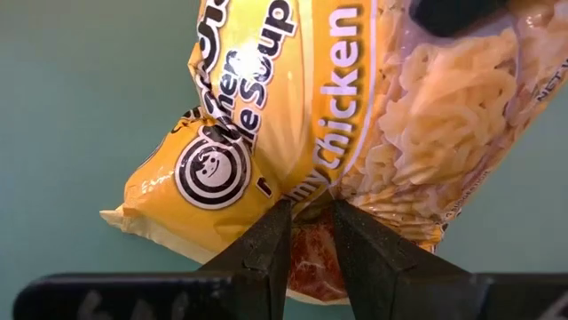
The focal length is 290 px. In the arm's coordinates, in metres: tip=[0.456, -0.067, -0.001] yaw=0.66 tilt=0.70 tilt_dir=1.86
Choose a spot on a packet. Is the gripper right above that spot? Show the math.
Packet: pixel (364, 111)
Going straight down, the gripper lands at: (312, 213)
Error right in the picture ≈ 0.001 m
Error up in the picture ≈ 0.024 m
Picture right, in the arm's axes = (cos(yaw), sin(yaw)) = (cos(0.66), sin(0.66)) = (0.790, 0.613)
Picture up, in the arm's axes = (-sin(yaw), cos(yaw)) = (-0.613, 0.790)
Move = error right × picture right + error up × picture up = 0.001 × (0.790, 0.613) + 0.024 × (-0.613, 0.790) = (-0.014, 0.020) m
Target = tip + move = (0.456, -0.067) + (-0.014, 0.020) = (0.442, -0.047) m
Length of the move = √((-0.014)² + 0.020²) = 0.024 m
Lined up (within 0.02 m)? 0.024 ≥ 0.02, so no
